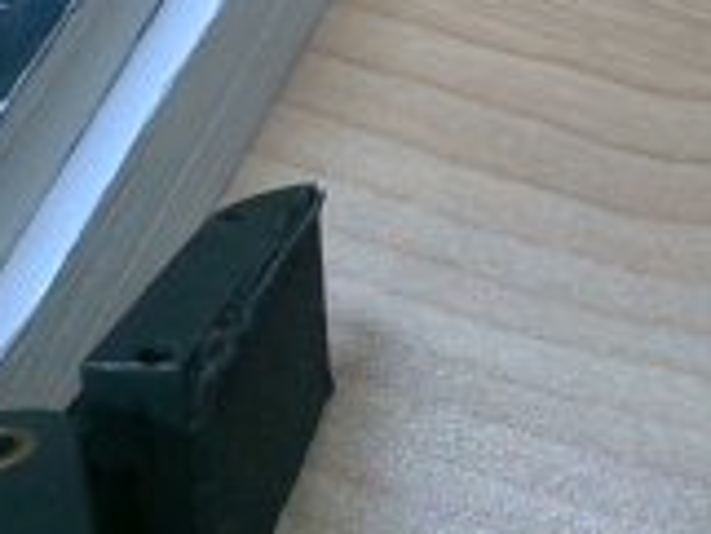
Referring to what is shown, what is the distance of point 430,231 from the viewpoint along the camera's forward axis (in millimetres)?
116

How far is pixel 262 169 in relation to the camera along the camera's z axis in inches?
4.86

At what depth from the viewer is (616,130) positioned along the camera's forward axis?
0.386 ft

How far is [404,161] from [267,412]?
0.050m

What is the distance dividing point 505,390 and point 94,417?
0.050 meters

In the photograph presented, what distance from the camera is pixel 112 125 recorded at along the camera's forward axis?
10.3cm

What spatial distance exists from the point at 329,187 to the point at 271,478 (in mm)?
49

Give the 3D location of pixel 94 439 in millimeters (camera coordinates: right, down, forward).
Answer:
(-17, 11, 69)

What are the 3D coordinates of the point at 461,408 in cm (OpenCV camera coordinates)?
(1.2, 1.5, 10.6)

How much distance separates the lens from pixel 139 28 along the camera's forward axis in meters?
0.107

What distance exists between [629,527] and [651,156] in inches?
1.78

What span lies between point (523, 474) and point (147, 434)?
0.047m

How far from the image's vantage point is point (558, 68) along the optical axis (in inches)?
4.86

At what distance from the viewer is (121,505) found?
70 millimetres

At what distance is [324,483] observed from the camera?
10.5 centimetres

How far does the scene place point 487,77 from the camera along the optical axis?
12.4cm

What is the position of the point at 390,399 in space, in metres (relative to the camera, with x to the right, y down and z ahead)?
(0.004, 0.014, 0.108)
